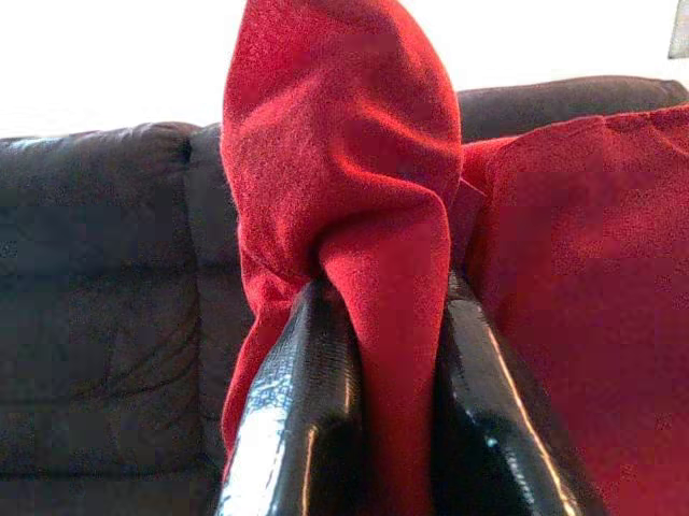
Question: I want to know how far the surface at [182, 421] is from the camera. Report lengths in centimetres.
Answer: 60 cm

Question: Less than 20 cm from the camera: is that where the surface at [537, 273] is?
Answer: yes

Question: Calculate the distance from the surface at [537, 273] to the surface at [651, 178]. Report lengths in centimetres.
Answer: 4 cm

